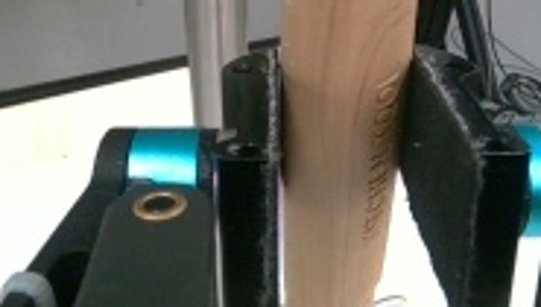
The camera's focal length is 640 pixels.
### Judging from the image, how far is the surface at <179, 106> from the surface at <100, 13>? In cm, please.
116.8

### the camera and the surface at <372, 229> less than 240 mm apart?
Yes.

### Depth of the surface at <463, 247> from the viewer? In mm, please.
79

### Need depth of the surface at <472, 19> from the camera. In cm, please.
135.6

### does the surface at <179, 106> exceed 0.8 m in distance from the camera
No.

